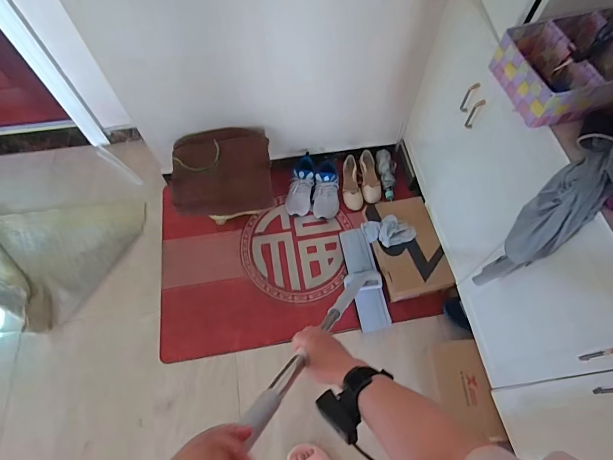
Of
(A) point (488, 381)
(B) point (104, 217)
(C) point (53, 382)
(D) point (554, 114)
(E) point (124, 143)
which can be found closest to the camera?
(D) point (554, 114)

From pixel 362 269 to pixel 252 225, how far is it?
1.736 ft

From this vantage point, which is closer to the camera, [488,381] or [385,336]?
[488,381]

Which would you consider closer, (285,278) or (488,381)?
(488,381)

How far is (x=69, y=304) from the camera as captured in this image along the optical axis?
57.67 inches

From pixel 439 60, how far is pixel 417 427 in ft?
3.89

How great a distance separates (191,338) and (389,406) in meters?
1.15

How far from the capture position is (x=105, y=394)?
4.221ft

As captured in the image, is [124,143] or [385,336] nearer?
[385,336]

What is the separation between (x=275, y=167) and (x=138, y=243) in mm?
694

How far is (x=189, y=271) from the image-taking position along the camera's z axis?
1.54m

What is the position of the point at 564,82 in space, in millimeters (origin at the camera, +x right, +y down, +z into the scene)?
(573, -328, 783)

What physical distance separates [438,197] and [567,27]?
686 mm

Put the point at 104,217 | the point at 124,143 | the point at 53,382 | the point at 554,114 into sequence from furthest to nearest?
1. the point at 124,143
2. the point at 104,217
3. the point at 53,382
4. the point at 554,114

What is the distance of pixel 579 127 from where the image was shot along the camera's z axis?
729 millimetres

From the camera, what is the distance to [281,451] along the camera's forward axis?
1.21 meters

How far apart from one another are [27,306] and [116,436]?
63.5cm

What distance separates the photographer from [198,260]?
1565 millimetres

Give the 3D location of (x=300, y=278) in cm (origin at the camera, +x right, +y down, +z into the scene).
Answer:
(-2.3, 20.3, 150.3)

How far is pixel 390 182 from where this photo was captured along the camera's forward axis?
1.69 meters

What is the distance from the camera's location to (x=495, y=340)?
3.611 feet

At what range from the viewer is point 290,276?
1.51 meters

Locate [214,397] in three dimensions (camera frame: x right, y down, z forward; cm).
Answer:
(-32.8, 60.0, 129.5)
